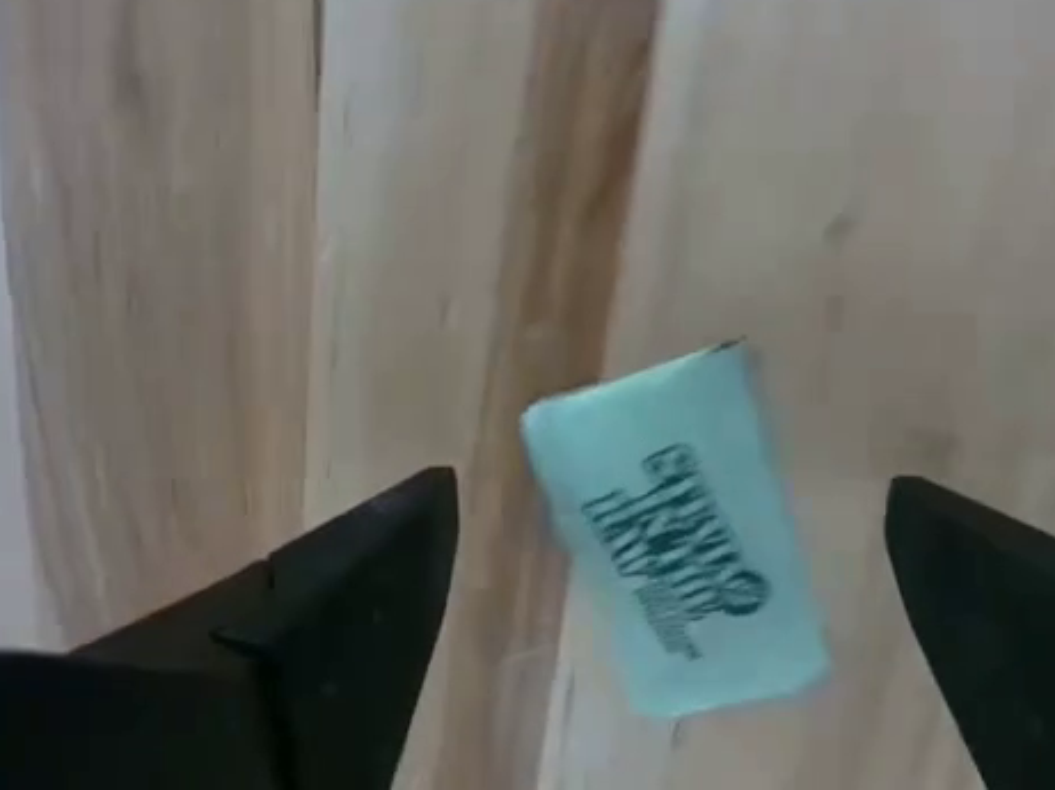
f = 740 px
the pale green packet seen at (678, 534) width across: 0.041 m
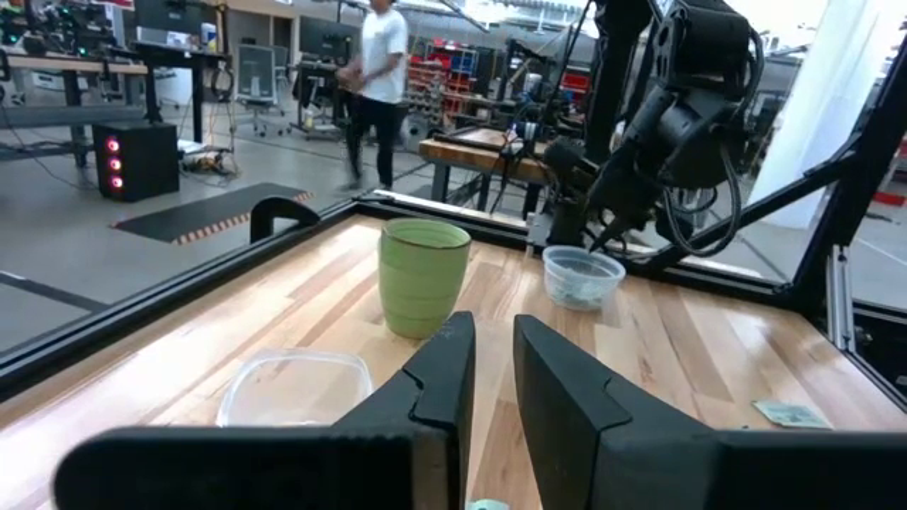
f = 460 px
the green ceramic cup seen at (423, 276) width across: 0.086 m
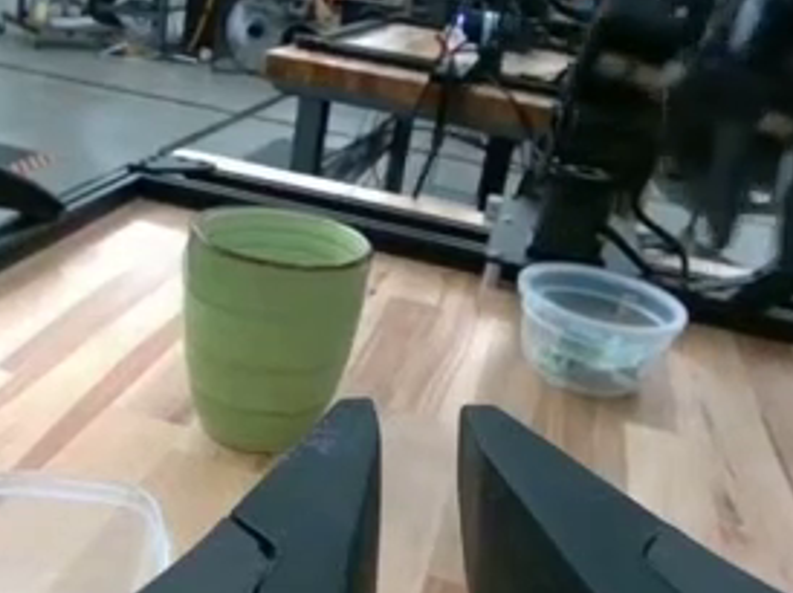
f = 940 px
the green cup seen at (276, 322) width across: 0.086 m
